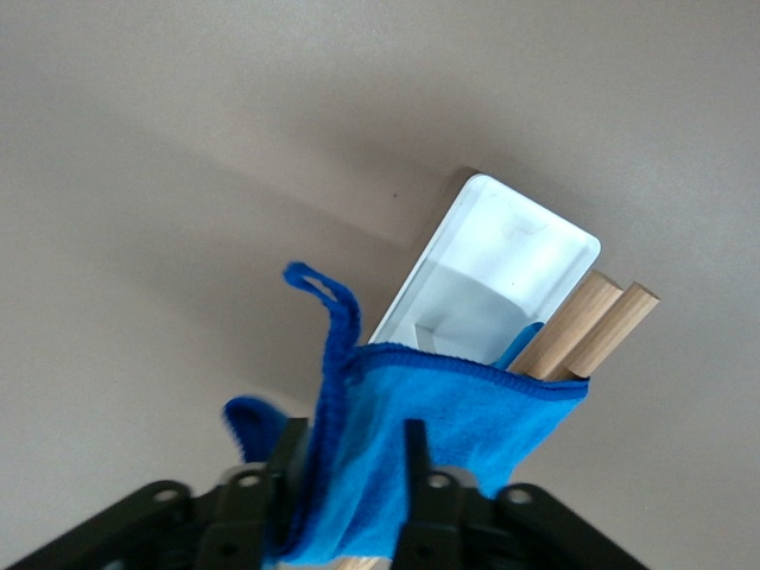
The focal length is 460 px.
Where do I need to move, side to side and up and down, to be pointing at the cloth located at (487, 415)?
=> Right 5.3 cm and up 0.8 cm
